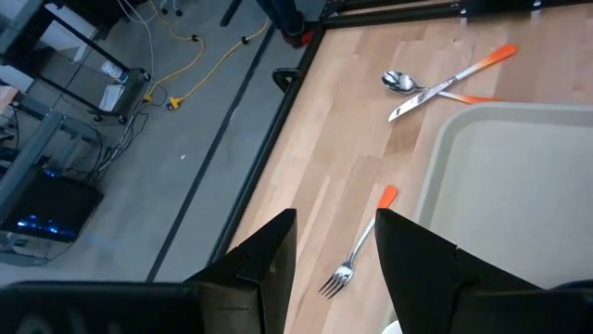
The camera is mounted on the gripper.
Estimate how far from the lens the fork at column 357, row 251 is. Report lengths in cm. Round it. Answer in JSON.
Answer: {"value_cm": 48}
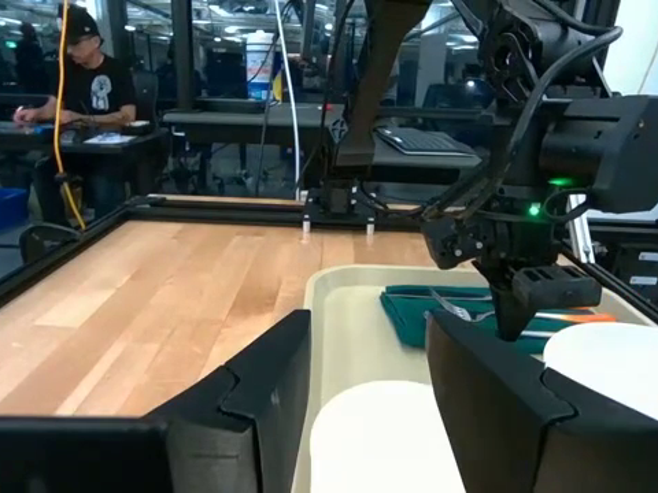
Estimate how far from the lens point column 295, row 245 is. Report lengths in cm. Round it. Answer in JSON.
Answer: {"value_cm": 68}
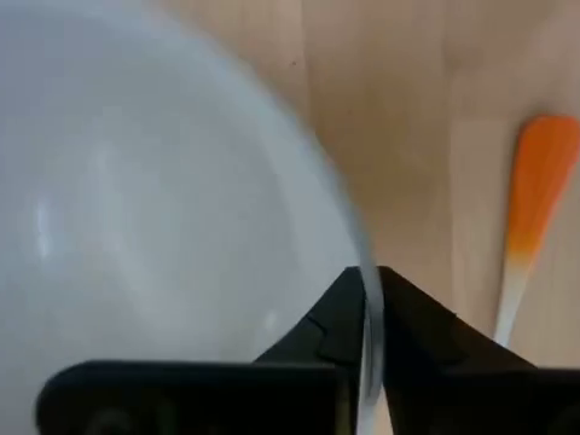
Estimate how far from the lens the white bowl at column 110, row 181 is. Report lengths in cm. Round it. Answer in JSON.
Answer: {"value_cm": 15}
